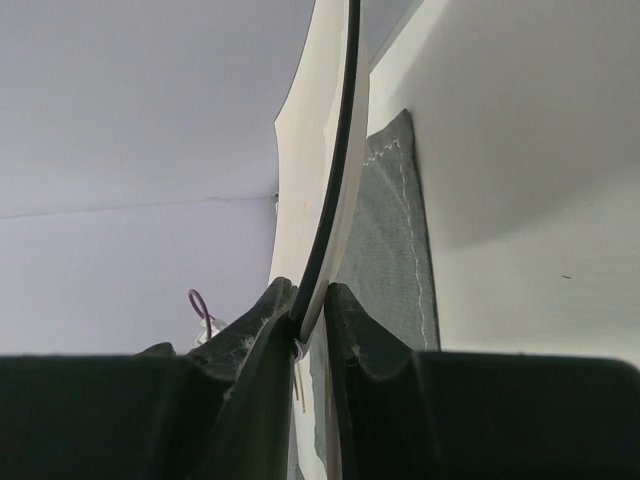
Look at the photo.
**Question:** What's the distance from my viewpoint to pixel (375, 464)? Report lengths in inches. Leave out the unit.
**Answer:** 2.1

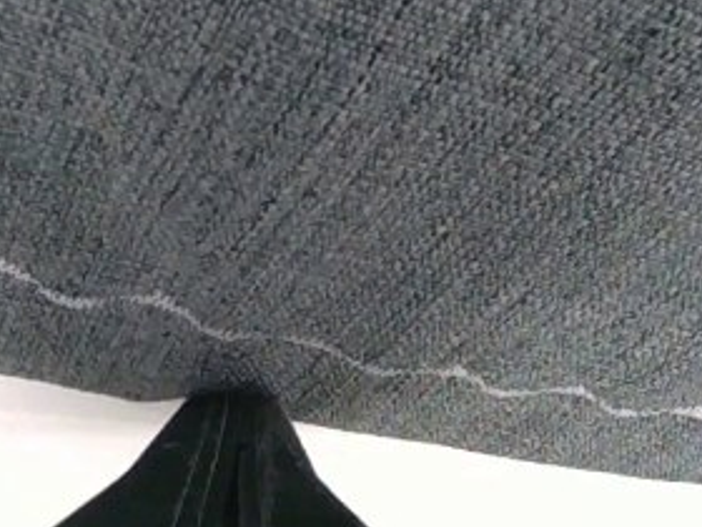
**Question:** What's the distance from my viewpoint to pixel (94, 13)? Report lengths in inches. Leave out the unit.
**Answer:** 3.4

